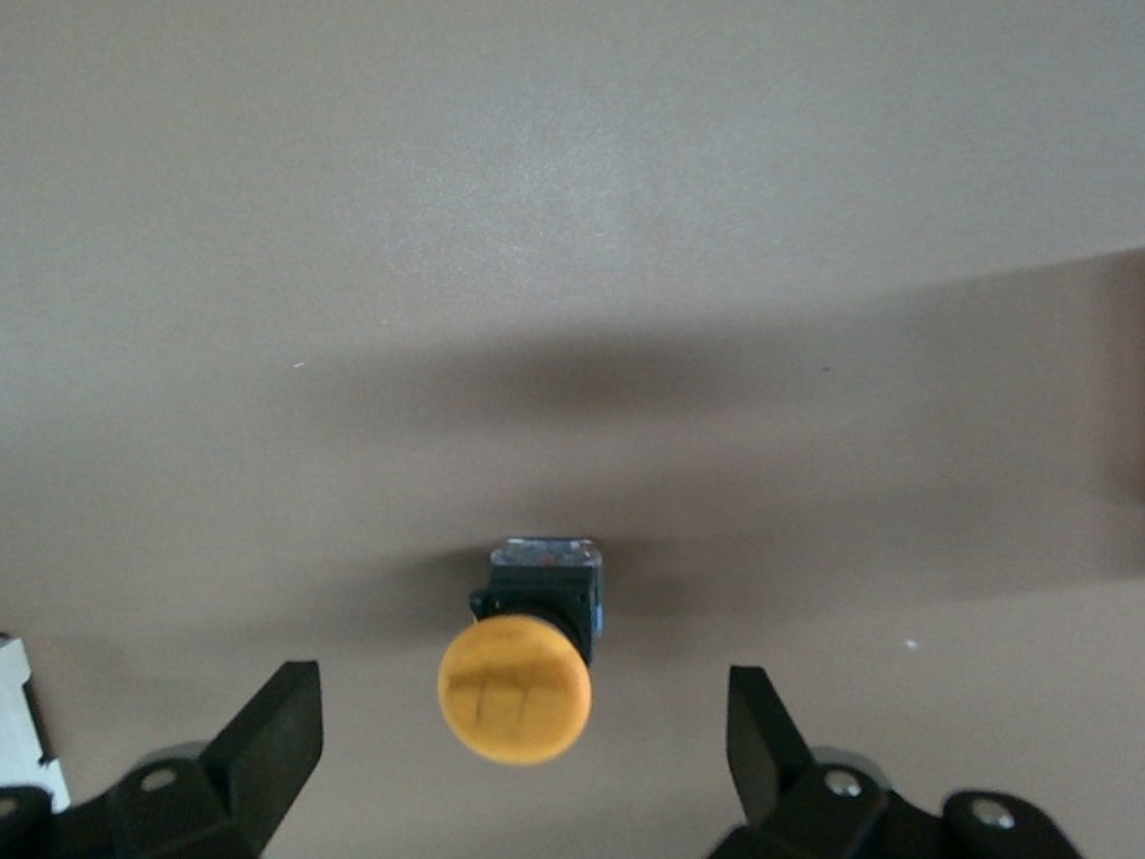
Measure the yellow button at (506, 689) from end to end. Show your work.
True span ≈ 3.8 cm
Edge pixels: (439, 689), (589, 689)
Apparent span = 589 − 439 = 150 px
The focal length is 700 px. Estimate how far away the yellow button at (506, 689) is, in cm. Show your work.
Depth = focal length × true span / apparent span = 700 × 3.8 / 150 = 17.7 cm
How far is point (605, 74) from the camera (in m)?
0.216
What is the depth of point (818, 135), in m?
0.218
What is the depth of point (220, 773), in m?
0.113
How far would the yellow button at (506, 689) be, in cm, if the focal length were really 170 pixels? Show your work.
Depth = focal length × true span / apparent span = 170 × 3.8 / 150 = 4.3 cm
